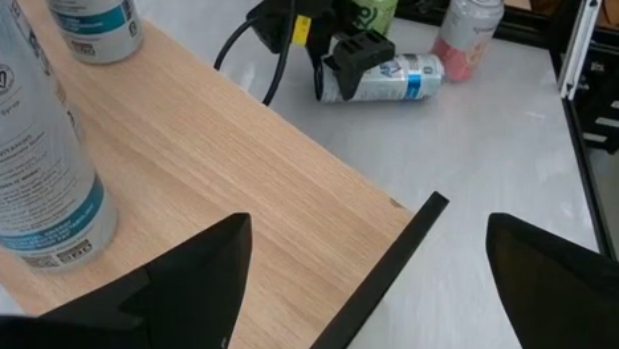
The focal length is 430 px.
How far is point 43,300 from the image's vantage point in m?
0.240

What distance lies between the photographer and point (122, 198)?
11.01 inches

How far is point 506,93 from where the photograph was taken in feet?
1.934

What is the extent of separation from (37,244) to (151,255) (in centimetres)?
6.2

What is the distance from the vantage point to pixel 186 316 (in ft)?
0.237

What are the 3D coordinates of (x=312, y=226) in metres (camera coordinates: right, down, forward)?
(0.002, 0.033, 0.282)

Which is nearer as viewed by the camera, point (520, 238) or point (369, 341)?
point (520, 238)

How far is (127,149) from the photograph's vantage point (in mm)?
301

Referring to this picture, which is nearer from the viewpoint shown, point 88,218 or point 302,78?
point 88,218

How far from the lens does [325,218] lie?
28.6 centimetres

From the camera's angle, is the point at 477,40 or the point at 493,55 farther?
the point at 493,55

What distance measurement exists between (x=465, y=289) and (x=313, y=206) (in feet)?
0.731

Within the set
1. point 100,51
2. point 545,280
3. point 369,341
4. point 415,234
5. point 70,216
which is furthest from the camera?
point 369,341

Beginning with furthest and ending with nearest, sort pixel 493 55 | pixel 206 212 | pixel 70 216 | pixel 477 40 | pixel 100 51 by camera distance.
pixel 493 55 → pixel 477 40 → pixel 100 51 → pixel 206 212 → pixel 70 216

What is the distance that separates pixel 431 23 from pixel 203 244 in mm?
654

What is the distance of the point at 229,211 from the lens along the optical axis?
0.282 m

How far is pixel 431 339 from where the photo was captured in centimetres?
39.5

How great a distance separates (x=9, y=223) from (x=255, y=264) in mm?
126

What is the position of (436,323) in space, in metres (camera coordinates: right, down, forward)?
(0.120, 0.139, 0.403)

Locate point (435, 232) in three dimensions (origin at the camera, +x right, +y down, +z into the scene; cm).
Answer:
(13.5, 6.2, 45.6)

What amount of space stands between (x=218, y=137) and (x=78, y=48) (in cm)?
12.6

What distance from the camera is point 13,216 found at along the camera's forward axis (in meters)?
0.191

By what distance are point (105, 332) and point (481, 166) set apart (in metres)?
0.516
